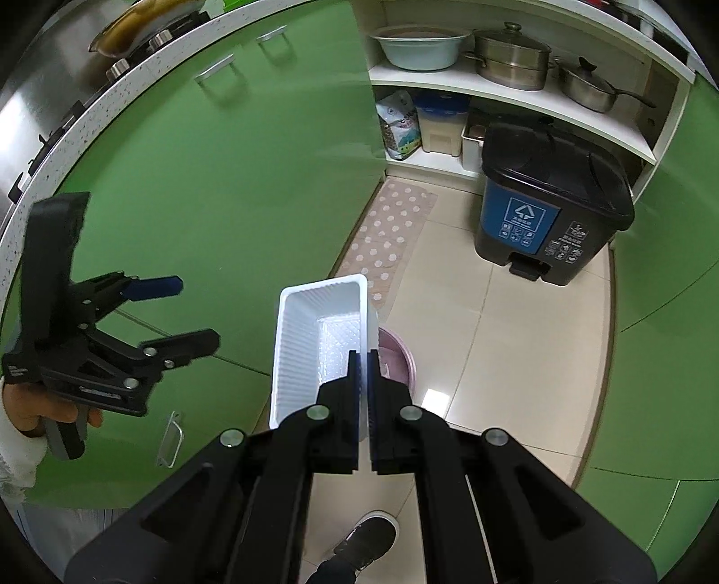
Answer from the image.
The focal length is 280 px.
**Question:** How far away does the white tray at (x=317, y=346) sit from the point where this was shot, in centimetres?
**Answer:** roughly 15.7 cm

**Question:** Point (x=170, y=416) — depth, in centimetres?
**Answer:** roughly 38.0 cm

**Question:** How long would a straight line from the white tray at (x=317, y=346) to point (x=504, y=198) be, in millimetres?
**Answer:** roughly 589 mm

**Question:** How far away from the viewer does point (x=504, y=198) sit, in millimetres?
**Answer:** roughly 553 mm

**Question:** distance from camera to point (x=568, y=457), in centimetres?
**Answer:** roughly 49.7 cm

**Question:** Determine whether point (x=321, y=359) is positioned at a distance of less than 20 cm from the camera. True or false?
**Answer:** true

